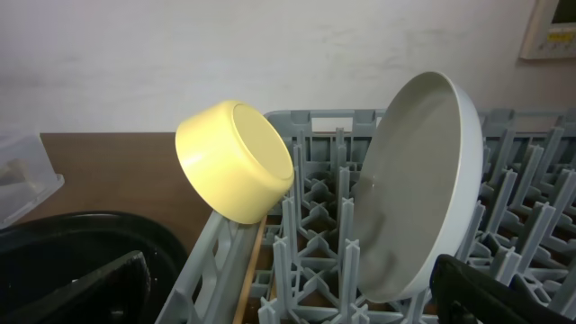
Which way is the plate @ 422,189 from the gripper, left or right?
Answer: right
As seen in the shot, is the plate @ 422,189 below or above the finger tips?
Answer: above
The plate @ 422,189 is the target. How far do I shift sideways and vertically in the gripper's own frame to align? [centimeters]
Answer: right 11.0, down 4.7
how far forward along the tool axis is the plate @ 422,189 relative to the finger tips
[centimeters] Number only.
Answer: 13.3
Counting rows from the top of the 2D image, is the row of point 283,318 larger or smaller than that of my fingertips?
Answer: larger
